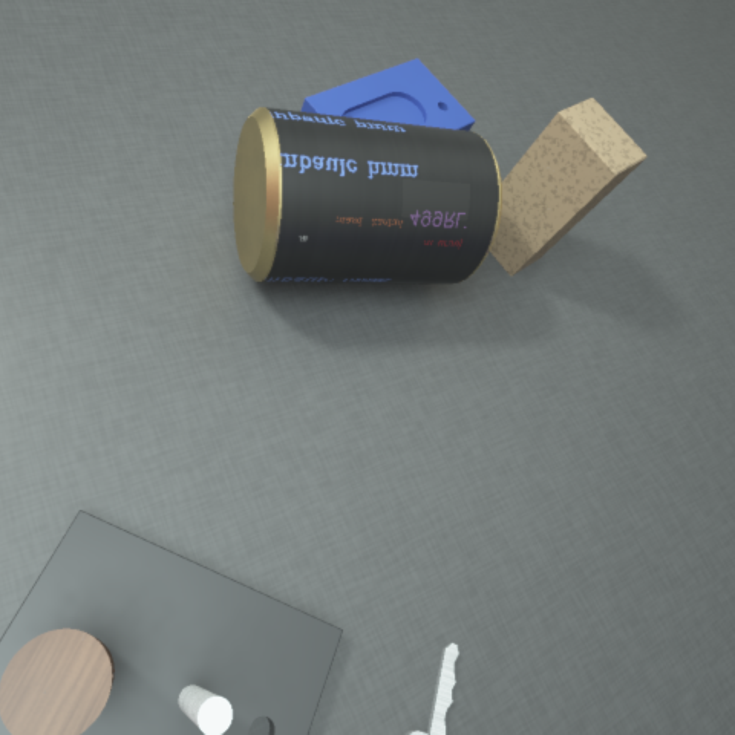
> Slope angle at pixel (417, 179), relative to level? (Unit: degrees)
23
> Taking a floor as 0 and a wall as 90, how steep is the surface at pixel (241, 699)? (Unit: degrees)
0
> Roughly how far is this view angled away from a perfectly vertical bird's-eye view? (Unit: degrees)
33
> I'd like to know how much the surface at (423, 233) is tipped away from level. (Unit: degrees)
57
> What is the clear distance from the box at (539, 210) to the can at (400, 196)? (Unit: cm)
3.1
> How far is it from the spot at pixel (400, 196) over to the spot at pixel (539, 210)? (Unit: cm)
10.1
